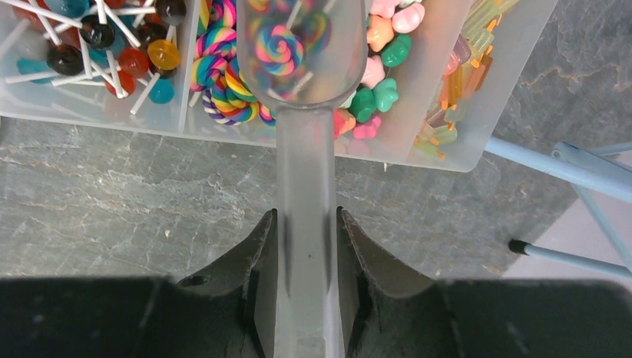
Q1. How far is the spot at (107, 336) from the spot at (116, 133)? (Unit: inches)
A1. 7.7 in

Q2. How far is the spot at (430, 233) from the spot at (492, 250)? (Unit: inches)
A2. 5.8 in

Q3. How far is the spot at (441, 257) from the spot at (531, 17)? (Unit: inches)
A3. 10.9 in

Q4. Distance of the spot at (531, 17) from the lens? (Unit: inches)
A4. 9.0 in

